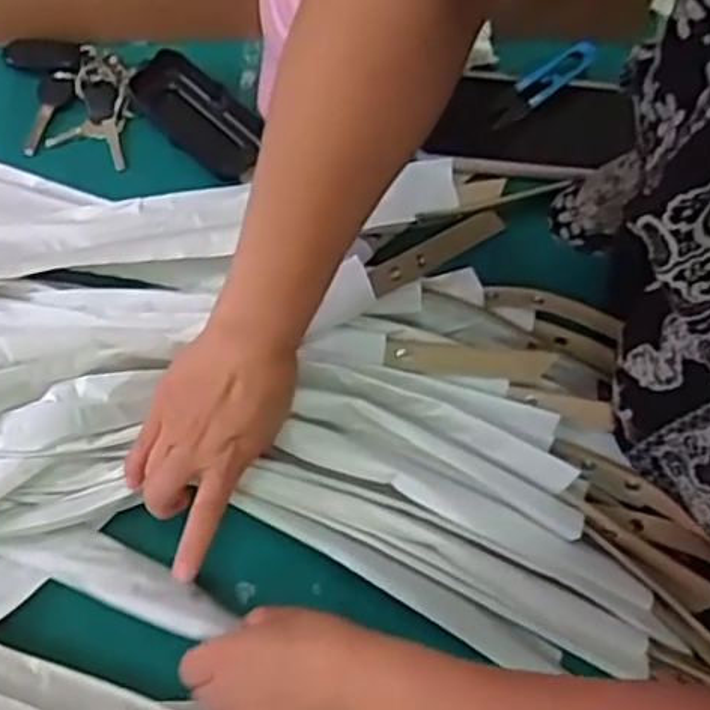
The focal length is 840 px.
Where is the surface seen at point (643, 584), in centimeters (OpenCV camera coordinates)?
(18.7, 15.8, 59.1)

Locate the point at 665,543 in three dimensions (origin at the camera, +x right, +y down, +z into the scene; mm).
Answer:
(201, 131, 598)

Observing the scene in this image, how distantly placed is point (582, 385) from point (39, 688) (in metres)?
0.427

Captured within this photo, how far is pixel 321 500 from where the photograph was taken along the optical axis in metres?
0.543

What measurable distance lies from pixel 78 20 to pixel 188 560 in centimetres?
43.9

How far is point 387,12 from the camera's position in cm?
36.4

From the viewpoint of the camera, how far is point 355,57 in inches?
14.67

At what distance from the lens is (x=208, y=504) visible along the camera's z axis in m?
0.481

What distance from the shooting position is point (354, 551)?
53.8 cm

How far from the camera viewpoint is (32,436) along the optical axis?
49.7 centimetres

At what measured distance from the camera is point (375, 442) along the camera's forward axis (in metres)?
0.566

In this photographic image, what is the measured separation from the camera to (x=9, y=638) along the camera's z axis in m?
0.494

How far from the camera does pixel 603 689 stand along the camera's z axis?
39.2cm

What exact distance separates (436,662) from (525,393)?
236mm

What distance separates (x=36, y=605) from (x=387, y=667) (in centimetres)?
24.3

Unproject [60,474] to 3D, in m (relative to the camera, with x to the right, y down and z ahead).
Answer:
(-0.192, 0.078, 0.518)

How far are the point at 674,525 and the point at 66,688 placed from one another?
1.365 ft
